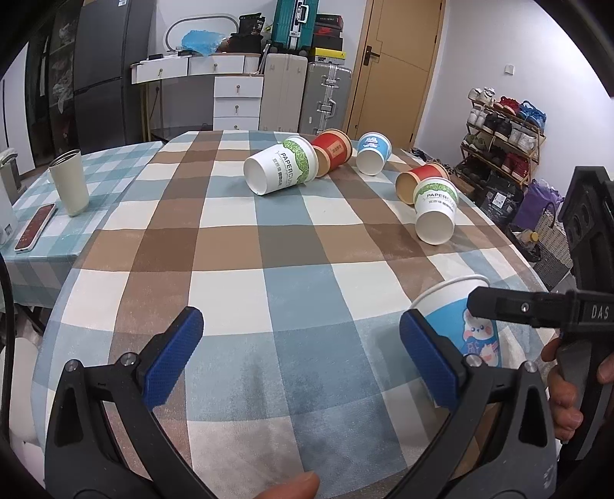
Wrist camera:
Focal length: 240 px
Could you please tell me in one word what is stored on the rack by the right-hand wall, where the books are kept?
Shoes
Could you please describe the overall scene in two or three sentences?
A hand-held gripper with blue pads is positioned over a table covered with a checked cloth, where several patterned cups are placed. Behind the table there are suitcases, a white set of drawers and a closed door. A rack full of shoes stands against the wall on the right.
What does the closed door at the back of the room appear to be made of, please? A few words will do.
Light brown wood
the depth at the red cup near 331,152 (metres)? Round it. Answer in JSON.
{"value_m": 0.40}
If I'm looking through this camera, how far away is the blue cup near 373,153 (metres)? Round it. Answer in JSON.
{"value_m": 0.44}
